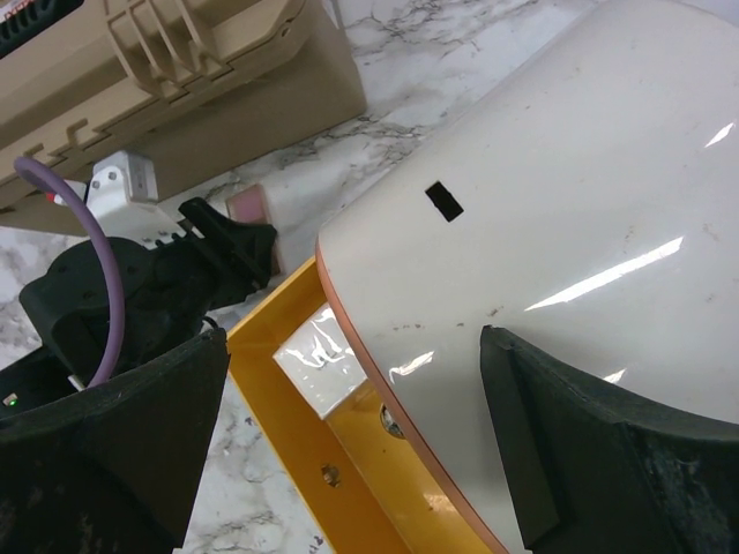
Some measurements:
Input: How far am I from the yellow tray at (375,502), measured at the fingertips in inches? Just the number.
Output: 8.4
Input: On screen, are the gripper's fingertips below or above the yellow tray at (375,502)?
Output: above
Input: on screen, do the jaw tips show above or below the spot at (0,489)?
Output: above
